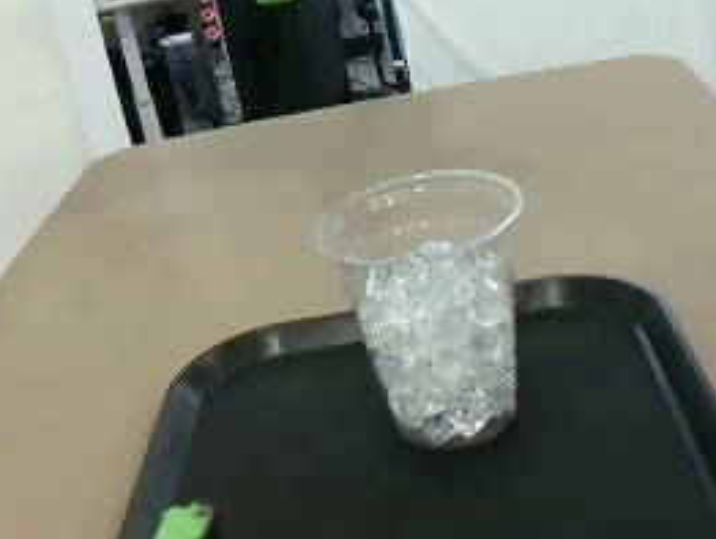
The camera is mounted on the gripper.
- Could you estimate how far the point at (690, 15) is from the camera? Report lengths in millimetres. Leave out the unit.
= 2402
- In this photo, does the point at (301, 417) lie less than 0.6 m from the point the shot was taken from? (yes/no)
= yes
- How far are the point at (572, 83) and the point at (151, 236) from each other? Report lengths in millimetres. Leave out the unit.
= 391
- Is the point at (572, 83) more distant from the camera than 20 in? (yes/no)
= yes
